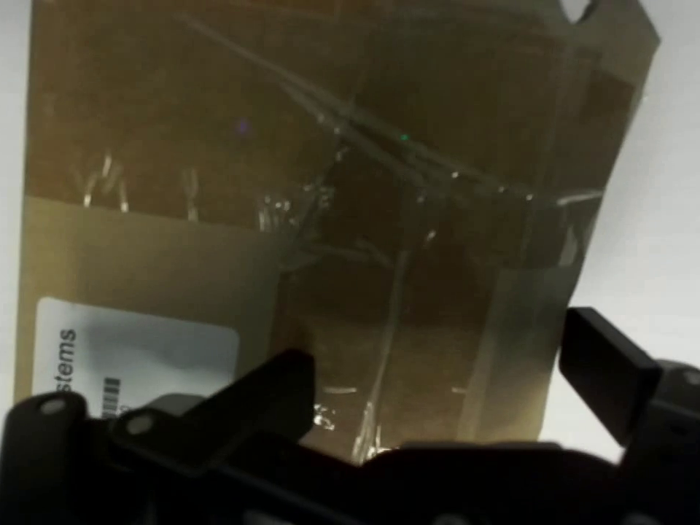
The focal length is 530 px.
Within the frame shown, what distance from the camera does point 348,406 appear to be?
14.7cm

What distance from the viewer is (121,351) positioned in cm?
14.2

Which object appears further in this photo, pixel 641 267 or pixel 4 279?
pixel 641 267

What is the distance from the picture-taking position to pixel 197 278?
0.458ft

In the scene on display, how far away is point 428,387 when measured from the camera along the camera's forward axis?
0.148 metres

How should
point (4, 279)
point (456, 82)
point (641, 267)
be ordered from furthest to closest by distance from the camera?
point (641, 267) → point (4, 279) → point (456, 82)

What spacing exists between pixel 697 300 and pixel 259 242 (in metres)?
0.180

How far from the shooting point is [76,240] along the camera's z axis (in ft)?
0.445

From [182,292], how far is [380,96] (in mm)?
72

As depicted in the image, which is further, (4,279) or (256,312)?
(4,279)

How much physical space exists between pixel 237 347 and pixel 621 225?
14.8 cm

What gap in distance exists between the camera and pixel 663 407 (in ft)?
0.337

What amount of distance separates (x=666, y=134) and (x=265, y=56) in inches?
5.89

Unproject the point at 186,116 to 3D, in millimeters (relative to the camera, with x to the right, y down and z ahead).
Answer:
(-41, -37, 131)

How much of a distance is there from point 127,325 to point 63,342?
0.060 ft

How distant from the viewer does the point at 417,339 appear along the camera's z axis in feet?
0.474

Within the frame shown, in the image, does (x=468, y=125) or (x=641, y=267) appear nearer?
(x=468, y=125)

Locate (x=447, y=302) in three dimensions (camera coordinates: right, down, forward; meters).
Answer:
(0.025, 0.011, 0.143)

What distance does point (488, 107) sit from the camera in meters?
0.134

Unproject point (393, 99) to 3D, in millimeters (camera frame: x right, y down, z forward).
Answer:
(10, -40, 132)

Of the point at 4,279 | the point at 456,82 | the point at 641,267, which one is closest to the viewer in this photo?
the point at 456,82

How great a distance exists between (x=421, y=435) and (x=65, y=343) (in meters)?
0.101

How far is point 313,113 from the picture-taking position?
133 mm
